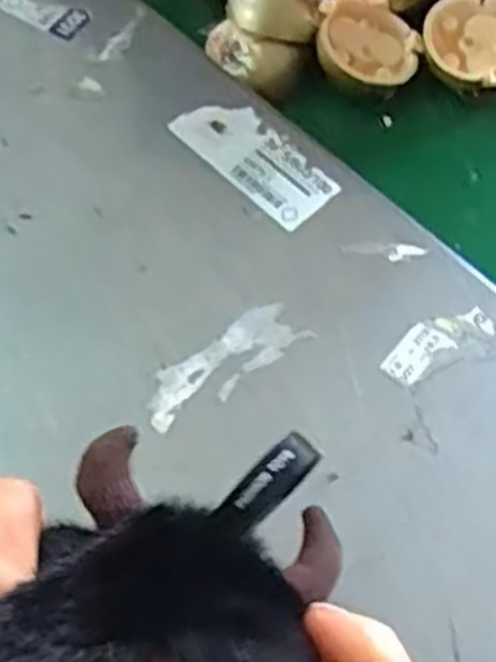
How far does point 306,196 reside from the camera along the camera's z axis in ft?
1.27

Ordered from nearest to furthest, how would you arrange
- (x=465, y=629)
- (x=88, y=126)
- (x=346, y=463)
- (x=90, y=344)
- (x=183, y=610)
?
(x=183, y=610), (x=465, y=629), (x=346, y=463), (x=90, y=344), (x=88, y=126)

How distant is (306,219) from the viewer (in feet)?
1.26

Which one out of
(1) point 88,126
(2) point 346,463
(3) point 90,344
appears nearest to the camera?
(2) point 346,463

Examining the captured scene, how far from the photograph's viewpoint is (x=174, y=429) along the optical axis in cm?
34.7

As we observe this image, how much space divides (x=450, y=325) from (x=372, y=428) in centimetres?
5.4

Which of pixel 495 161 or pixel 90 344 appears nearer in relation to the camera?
pixel 90 344

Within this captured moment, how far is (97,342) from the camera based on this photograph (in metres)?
0.37

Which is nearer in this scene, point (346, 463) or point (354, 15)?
point (346, 463)

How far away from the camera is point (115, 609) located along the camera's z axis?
0.709ft

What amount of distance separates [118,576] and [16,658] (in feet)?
0.10

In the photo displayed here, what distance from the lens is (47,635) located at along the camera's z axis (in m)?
0.21

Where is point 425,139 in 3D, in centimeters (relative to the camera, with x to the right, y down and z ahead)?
(8.5, -9.2, 43.1)

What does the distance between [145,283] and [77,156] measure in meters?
0.07

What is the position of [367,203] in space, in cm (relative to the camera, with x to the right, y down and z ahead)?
(5.1, -5.4, 38.4)

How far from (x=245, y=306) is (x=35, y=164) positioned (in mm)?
119

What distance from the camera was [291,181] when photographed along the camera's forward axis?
39.2 centimetres

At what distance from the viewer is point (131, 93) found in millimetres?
423

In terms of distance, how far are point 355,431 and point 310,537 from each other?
0.10m

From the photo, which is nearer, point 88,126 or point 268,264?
point 268,264

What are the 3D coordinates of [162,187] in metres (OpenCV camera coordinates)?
(-0.037, -0.062, 0.400)

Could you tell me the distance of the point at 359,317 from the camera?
35.9 centimetres

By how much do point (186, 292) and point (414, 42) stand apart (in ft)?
0.56
